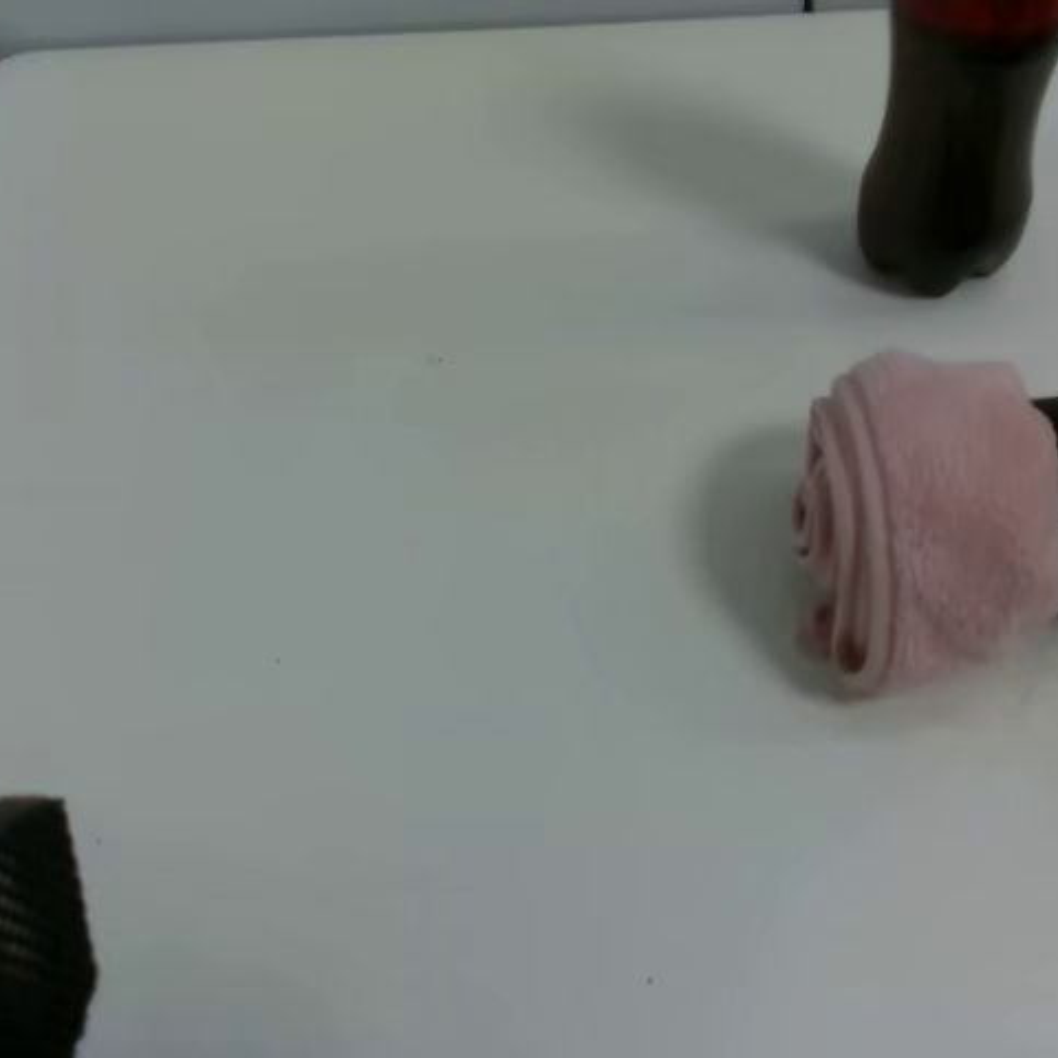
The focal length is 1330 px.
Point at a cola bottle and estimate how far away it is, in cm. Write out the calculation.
Pixel: (953, 144)
Endpoints: (882, 127), (1032, 152)
Apparent span = √((1032 - 882)² + (152 - 127)²) = 152 px
Real span ≈ 5.1 cm
Distance from the camera = focal length · real span / apparent span = 1330 · 5.1 / 152 = 44.6 cm
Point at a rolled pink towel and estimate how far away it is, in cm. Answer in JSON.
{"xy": [942, 519], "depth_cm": 36.1}
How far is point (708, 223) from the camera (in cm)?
53.6
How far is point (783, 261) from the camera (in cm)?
52.1
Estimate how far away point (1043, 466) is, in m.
0.365
